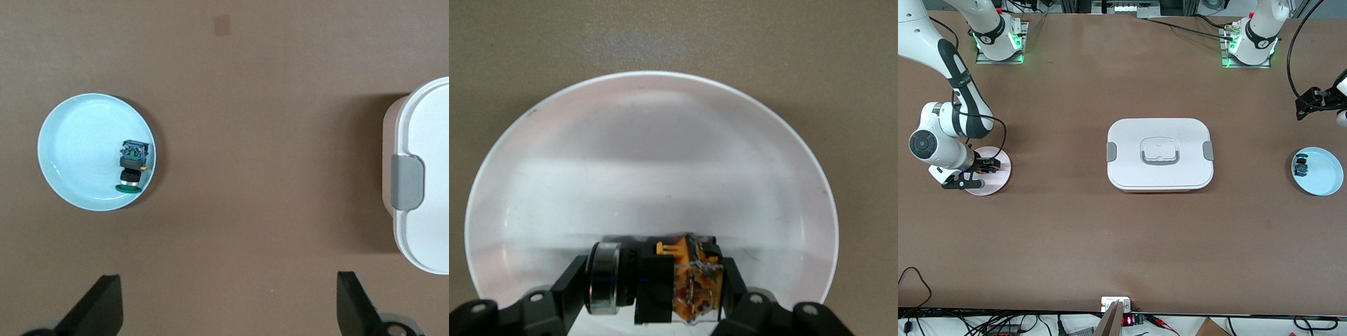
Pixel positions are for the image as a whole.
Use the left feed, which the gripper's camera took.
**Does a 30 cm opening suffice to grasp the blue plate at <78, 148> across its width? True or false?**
true

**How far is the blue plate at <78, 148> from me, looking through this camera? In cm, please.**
57.8

